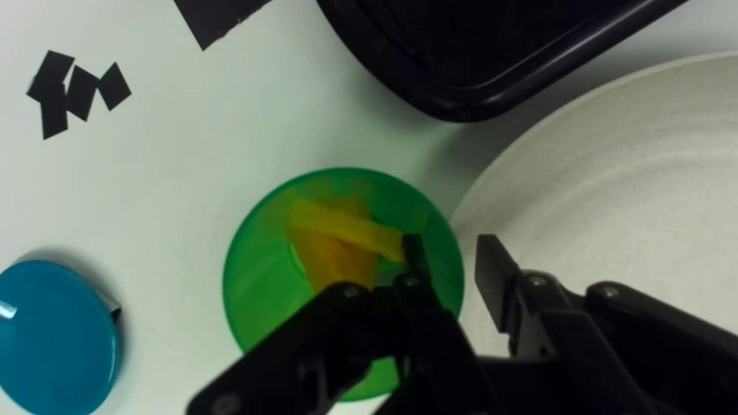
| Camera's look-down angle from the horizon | 77° |
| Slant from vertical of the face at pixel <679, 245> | 89° |
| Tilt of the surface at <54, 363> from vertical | 88° |
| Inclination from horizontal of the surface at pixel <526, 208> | 30° |
